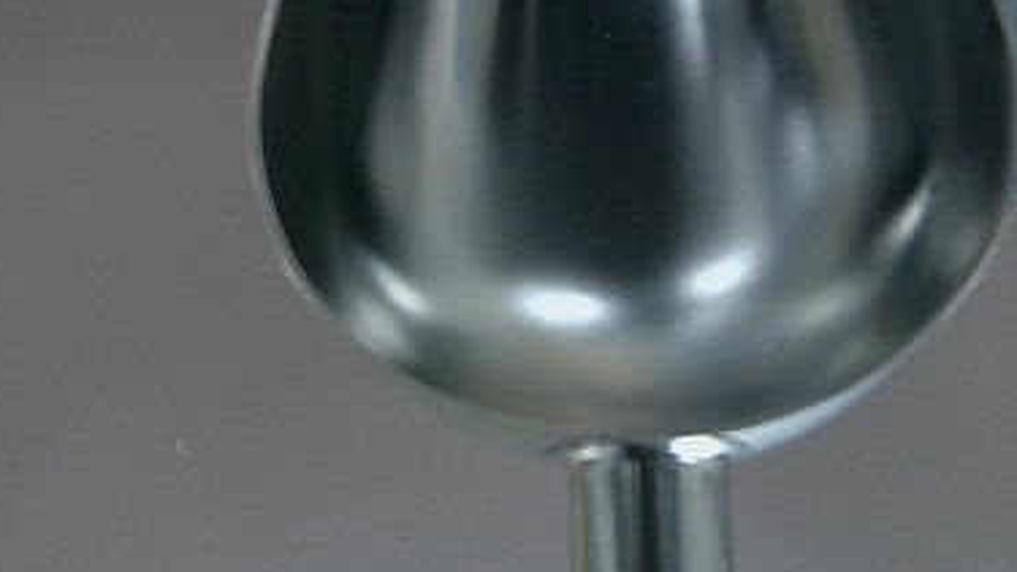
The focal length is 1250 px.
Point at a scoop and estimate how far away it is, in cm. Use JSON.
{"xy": [638, 104], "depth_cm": 14.0}
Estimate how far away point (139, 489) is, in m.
0.446
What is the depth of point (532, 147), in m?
0.141
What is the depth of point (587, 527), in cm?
12.5
